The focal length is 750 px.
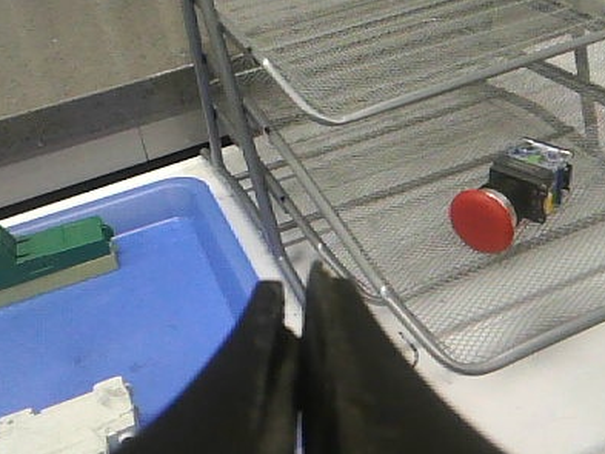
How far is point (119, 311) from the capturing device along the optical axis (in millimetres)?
564

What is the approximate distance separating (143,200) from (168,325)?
5.73 inches

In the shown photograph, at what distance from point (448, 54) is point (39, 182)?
0.423 meters

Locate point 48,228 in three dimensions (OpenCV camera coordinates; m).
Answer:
(-0.205, 0.001, 0.614)

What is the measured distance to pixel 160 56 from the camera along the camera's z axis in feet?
2.434

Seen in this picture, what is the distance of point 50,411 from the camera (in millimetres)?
441

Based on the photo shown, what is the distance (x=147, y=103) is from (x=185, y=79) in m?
0.043

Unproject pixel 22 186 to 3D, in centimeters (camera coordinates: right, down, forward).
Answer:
(-26.3, -3.8, 71.4)

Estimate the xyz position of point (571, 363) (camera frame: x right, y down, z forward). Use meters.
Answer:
(0.159, 0.080, 0.455)

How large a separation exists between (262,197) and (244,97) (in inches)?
2.92

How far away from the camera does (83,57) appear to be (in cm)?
77.4

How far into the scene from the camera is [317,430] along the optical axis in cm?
9.8

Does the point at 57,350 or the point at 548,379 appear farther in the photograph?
the point at 57,350

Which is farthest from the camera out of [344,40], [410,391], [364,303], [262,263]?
[262,263]

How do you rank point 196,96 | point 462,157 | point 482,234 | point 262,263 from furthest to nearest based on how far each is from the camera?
point 196,96 > point 462,157 > point 262,263 > point 482,234

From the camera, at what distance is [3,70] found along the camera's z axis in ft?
2.557

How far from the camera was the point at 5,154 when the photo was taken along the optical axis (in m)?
0.686

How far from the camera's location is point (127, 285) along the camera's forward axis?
589 millimetres

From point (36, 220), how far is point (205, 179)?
156mm

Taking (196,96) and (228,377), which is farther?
(196,96)

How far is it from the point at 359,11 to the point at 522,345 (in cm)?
32.5

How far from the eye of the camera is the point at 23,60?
794 mm

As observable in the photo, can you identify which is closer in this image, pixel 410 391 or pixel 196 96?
pixel 410 391
